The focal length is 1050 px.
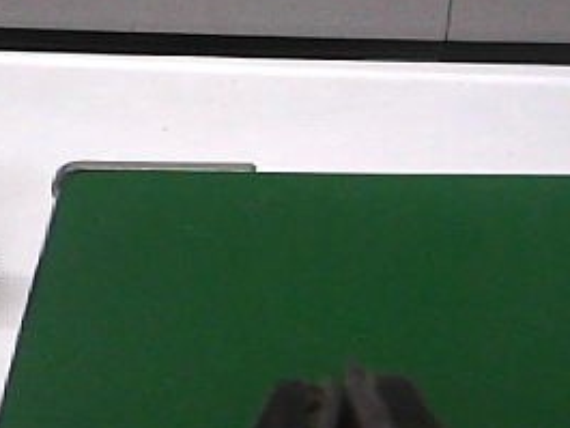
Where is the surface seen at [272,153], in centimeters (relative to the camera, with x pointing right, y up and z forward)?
(-0.7, 3.1, 53.8)

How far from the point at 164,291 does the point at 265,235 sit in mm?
46

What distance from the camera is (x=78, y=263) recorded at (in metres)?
0.385

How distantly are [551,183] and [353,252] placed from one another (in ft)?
0.299

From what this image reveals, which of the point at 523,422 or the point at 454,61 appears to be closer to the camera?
the point at 523,422

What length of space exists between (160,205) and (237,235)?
0.034 meters

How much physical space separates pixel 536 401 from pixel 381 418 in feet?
0.828

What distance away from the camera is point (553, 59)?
23.88 inches

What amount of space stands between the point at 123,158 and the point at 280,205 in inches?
5.91

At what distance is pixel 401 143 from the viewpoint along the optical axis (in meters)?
0.547

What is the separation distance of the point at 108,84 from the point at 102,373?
264 mm

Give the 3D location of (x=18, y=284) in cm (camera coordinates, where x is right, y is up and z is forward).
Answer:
(-11.7, -3.1, 47.2)

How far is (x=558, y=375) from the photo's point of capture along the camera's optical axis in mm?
349

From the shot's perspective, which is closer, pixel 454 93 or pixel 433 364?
pixel 433 364

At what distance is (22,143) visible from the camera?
54.3 centimetres

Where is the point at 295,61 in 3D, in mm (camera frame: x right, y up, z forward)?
(6, 87, 601)

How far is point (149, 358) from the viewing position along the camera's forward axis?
0.353 m

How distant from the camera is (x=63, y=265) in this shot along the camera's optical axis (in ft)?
1.261

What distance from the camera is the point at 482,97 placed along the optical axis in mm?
576

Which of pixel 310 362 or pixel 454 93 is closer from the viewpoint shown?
pixel 310 362

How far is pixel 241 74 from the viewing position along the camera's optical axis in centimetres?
59.0
